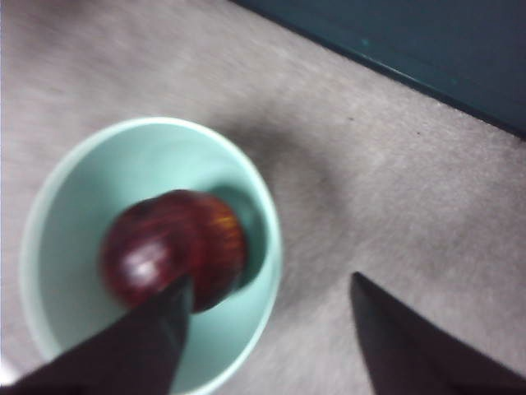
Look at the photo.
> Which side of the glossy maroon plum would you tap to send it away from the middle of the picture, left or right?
right
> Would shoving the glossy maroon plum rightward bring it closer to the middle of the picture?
yes
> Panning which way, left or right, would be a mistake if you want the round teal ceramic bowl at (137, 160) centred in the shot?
right
